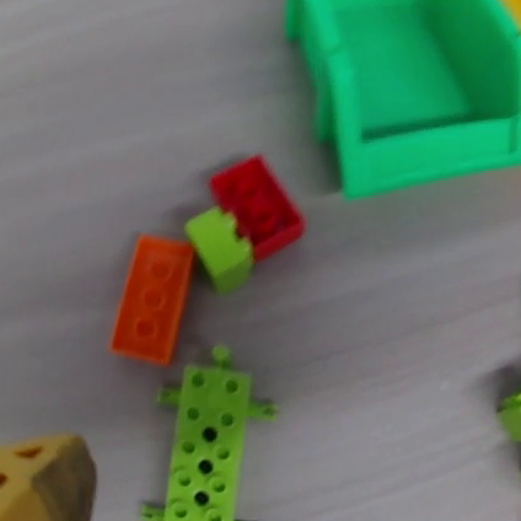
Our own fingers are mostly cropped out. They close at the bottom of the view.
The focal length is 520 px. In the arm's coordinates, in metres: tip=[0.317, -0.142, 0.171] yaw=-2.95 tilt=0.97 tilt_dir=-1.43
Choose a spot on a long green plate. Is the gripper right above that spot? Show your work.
Long green plate: pixel (205, 474)
Going straight down, the gripper lands at: (282, 475)
Error right in the image: about -0.036 m
Error up in the image: about -0.001 m
Image right, in the arm's axes = (cos(yaw), sin(yaw)) = (cos(-2.95), sin(-2.95)) = (-0.982, -0.190)
Image up, in the arm's axes = (-sin(yaw), cos(yaw)) = (0.190, -0.982)
Move = error right * image right + error up * image up = -0.036 * (-0.982, -0.190) + (-0.001) * (0.190, -0.982) = (0.035, 0.008) m
Goal = tip + move = (0.317, -0.142) + (0.035, 0.008) = (0.352, -0.134) m
Length of the move = sqrt(0.035^2 + 0.008^2) = 0.036 m
Lined up (within 0.02 m)? 0.036 >= 0.02, so no
